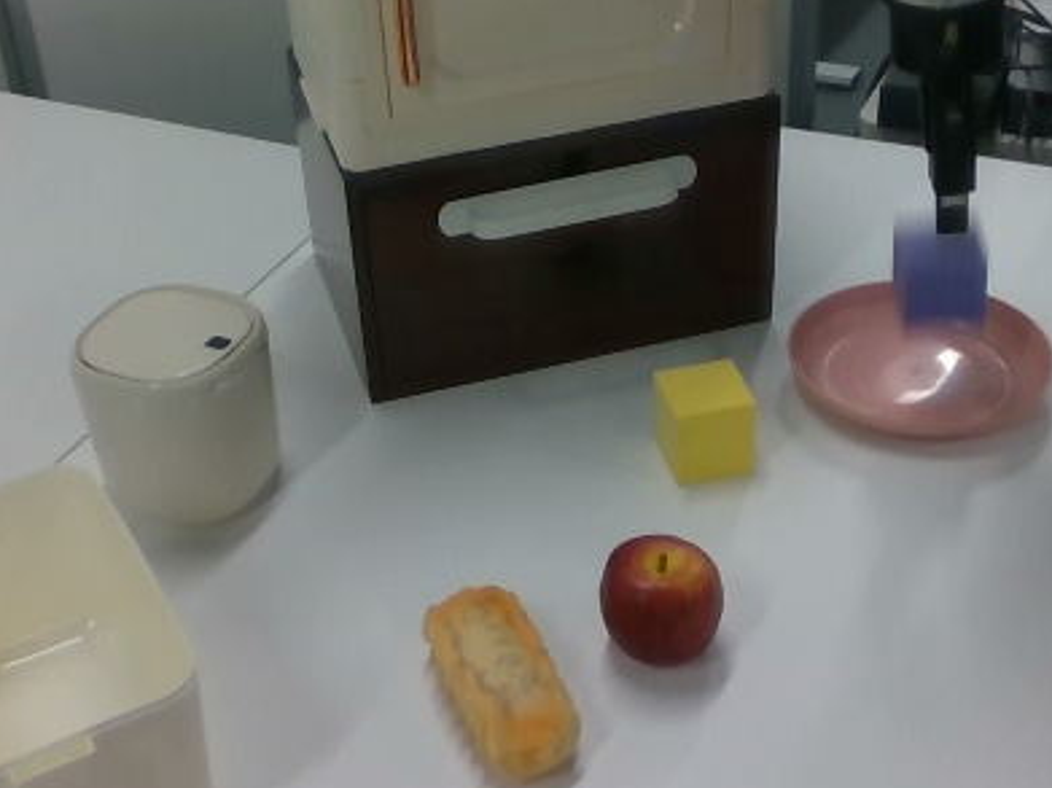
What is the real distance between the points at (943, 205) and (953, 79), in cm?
9.6
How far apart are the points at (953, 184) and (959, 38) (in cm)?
10.0
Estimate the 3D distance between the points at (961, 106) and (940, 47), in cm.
4.5
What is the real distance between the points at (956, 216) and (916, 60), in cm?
11.8
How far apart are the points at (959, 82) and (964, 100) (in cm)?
1.4
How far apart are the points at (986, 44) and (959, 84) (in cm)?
3.2
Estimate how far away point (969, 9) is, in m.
1.103
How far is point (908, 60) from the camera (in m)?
1.131
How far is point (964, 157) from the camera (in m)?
1.115
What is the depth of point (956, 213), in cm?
115.9
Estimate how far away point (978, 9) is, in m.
1.100
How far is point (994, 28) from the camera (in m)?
1.109
